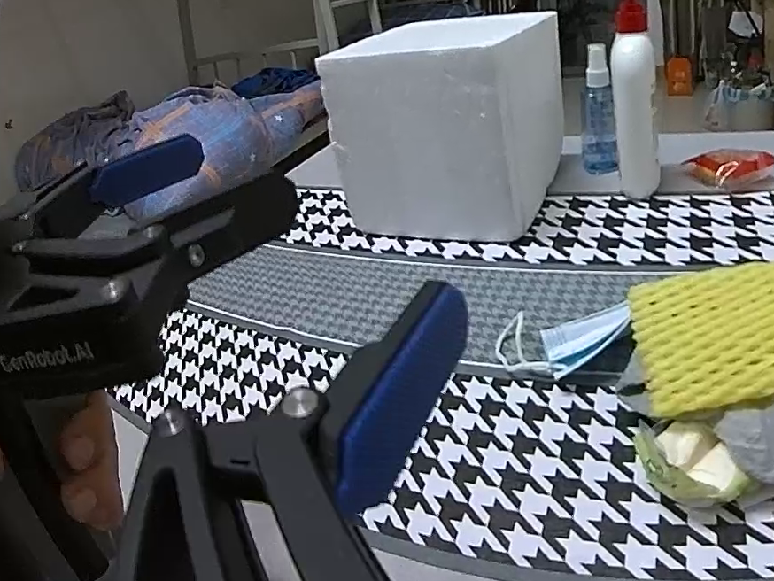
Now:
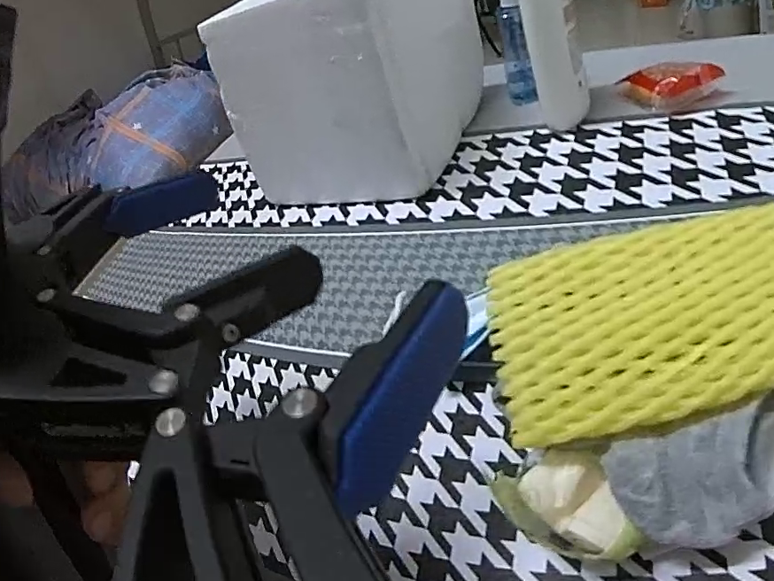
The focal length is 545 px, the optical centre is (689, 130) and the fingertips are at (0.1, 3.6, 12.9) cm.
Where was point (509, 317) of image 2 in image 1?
[649, 321]
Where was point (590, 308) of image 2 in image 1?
[711, 316]
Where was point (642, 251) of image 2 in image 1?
[748, 279]
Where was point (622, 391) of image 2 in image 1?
[737, 372]
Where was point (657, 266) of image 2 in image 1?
[759, 289]
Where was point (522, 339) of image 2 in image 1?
[661, 336]
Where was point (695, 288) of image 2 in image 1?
out of view
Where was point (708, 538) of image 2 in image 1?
out of view
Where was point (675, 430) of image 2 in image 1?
[772, 404]
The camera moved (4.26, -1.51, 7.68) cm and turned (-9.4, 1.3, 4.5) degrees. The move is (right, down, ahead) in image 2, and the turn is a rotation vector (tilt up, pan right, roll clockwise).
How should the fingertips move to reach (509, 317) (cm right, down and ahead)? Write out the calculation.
Match in image 1: (649, 321)
Lens distortion: too large to triangulate
Estimated depth ≈ 16.8 cm
Right of the camera ≈ -6.0 cm
Down from the camera ≈ 6.2 cm
From the fingertips = (right, down, depth) - fingertips = (-6.0, 6.2, 16.8) - (0.1, 3.6, 12.9) = (-6.1, 2.6, 3.9) cm
Between the fingers? no
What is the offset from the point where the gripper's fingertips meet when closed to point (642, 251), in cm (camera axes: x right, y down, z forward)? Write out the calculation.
Match in image 1: (748, 279)
Lens distortion: small
Without the rotation = (748, 279) rotated by (9.4, -1.3, -4.5) degrees = (742, 182)
Shift in x = 742 - 642 = 100 px
Pixels from centre = 742 - 689 = 53 px
Depth = (focal length · move right - pixels from centre · move ahead) / shift = (545 · 4.26 - 53 · 7.68) / 100 = (2321.7 - 407.04) / 100 = 1914.66 / 100 = 19.1 cm
Right of the camera = (x - centre x) · depth / focal length = (642 - 689) · 19.1 / 545 = -1.6 cm
Down from the camera = (y - centre y) · depth / focal length = (251 - 130) · 19.1 / 545 = 4.2 cm
From the fingertips = (right, down, depth) - fingertips = (-1.6, 4.2, 19.1) - (0.1, 3.6, 12.9) = (-1.7, 0.6, 6.2) cm
Between the fingers? no
